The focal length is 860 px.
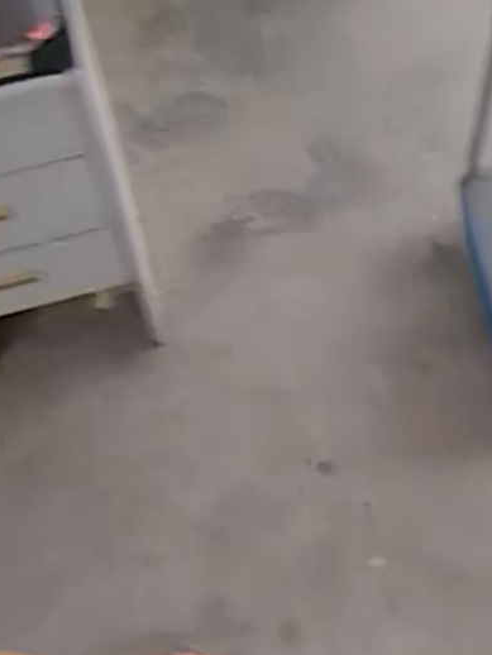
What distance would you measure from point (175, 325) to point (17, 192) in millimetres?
536

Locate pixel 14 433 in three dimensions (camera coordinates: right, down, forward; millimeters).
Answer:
(-432, 197, 1615)

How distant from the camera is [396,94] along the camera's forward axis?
1.965m

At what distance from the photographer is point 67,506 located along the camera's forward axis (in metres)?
1.555

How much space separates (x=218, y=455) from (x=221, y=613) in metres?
0.280

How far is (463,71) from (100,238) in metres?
0.981

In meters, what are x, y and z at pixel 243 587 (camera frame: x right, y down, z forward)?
(-0.004, 0.451, 1.497)

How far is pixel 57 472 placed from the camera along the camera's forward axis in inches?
62.38

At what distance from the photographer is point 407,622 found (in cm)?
143.6

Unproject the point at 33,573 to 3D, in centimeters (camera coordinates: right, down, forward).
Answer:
(-36.6, 42.4, 149.7)

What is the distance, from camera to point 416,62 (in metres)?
1.952

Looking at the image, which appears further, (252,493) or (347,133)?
(347,133)

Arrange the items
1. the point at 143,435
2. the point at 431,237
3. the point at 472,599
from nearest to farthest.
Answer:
the point at 472,599, the point at 143,435, the point at 431,237

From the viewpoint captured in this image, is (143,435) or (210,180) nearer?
(143,435)

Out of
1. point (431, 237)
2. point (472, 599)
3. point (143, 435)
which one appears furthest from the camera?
point (431, 237)

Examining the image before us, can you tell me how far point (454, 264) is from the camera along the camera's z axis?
5.908ft

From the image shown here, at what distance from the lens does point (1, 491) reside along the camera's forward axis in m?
1.560

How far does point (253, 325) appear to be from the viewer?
5.739 feet

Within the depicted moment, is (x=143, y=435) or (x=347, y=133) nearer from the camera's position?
(x=143, y=435)

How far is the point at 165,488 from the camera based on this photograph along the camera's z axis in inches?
62.00

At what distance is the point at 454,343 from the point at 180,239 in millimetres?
620

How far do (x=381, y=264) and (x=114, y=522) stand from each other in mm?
769

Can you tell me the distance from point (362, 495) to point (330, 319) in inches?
15.13
